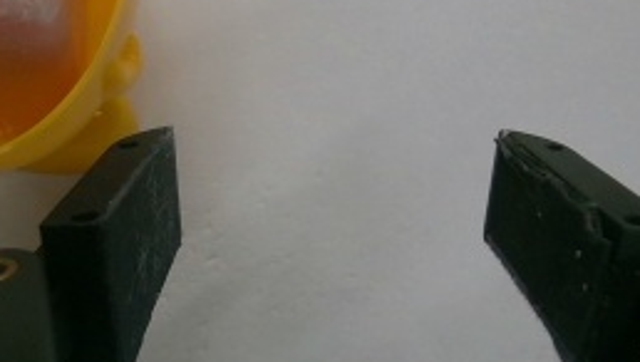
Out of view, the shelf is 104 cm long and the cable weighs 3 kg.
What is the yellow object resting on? The yellow object is resting on a white surface.
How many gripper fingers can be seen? There are two gripper fingers in view.
which is nearer, the spot at (631, 164) or the dish located at (100, 70) The closer one is the dish located at (100, 70).
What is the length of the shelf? 104 cm
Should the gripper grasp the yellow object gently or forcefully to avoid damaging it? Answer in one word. Gently
